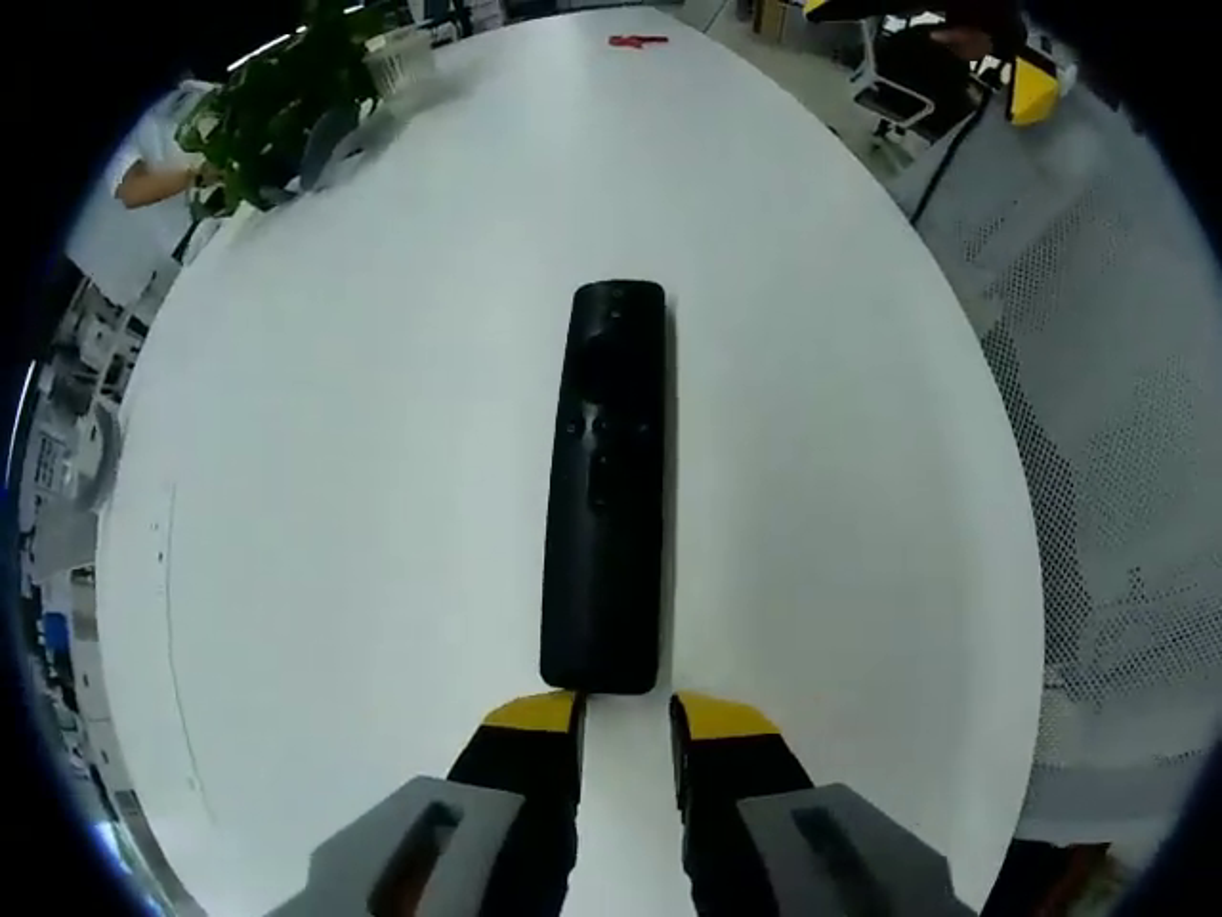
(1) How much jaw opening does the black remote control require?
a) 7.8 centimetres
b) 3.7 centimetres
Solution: b
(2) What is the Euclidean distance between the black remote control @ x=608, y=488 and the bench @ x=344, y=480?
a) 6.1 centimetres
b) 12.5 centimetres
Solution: b
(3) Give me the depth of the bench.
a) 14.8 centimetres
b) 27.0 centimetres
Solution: a
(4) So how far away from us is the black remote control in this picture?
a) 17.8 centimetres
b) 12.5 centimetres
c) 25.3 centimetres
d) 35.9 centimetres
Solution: b
